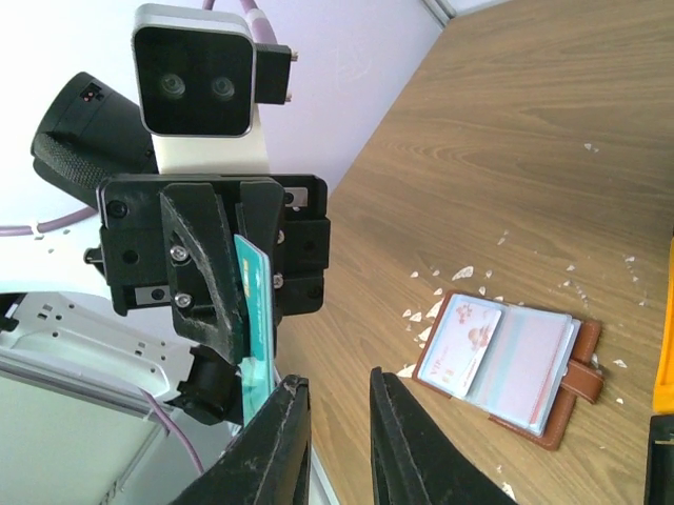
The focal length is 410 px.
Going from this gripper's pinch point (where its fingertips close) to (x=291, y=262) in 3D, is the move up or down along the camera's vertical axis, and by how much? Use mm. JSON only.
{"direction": "up", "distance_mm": 29}

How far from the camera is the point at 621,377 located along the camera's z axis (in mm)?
290

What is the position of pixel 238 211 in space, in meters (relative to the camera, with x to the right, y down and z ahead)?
(-0.038, -0.016, 0.156)

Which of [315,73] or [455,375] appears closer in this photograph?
[455,375]

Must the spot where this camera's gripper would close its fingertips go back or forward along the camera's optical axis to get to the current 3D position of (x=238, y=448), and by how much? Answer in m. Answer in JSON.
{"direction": "back", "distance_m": 0.035}

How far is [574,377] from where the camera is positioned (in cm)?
30.2

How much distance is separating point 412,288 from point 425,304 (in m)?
0.035

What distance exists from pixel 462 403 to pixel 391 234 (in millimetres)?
277

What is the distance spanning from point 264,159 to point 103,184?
68 mm

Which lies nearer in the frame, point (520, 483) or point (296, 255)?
point (296, 255)

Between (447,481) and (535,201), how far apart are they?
42.5 centimetres

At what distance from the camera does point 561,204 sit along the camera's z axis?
0.397 meters

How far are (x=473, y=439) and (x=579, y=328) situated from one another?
12.7 centimetres

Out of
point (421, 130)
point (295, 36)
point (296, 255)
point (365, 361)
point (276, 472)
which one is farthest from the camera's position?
point (295, 36)

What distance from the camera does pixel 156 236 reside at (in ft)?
0.577

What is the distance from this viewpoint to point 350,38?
787 mm

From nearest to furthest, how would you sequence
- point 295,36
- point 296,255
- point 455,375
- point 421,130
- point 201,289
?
point 201,289 → point 296,255 → point 455,375 → point 421,130 → point 295,36

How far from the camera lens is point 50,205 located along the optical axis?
0.676 m

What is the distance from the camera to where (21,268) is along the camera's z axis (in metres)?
0.326

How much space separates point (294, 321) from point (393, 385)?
60.8 centimetres

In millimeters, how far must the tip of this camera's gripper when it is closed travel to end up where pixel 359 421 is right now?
394

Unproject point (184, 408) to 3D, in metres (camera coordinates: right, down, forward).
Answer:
(-0.193, 0.194, 0.513)

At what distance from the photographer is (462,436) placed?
358mm

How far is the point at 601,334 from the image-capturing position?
31.3cm

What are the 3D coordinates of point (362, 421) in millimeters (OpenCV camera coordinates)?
(27, 185, 455)

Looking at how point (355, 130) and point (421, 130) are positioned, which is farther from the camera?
point (355, 130)

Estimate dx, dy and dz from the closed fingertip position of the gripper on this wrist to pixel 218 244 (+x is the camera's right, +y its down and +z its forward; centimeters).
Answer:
(-4.1, -3.6, 4.3)
